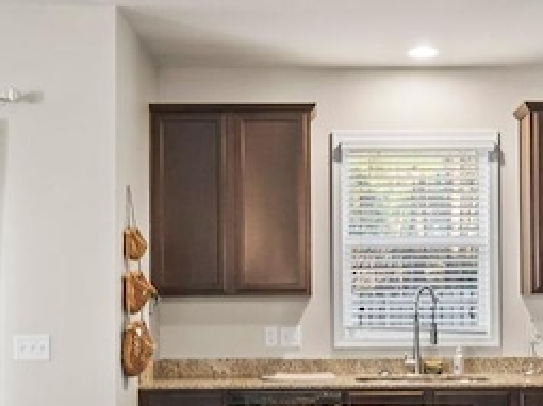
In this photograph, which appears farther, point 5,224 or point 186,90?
point 186,90

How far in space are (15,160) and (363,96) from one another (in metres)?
2.11

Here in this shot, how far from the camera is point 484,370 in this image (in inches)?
199

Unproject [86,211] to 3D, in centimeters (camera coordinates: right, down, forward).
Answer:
(-88, 5, 426)

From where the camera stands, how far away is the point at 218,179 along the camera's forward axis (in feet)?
16.4

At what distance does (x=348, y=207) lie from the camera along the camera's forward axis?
5292mm

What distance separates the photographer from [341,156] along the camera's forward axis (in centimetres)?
532

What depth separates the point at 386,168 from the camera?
5319 mm

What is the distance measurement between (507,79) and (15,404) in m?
3.36

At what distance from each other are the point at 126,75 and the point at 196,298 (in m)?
1.41

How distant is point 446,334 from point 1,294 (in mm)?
2535

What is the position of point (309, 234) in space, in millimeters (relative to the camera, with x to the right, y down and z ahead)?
(225, 188, 5052)

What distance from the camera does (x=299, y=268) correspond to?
195 inches

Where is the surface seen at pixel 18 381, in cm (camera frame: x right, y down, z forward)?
(-120, 85, 419)

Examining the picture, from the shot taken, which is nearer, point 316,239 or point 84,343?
point 84,343

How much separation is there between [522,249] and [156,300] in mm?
2191

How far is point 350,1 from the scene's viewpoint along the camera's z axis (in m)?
4.20

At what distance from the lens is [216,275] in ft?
16.3

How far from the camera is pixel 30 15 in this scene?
4379 mm

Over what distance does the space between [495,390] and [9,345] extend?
8.00 ft

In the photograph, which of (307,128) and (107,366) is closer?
(107,366)
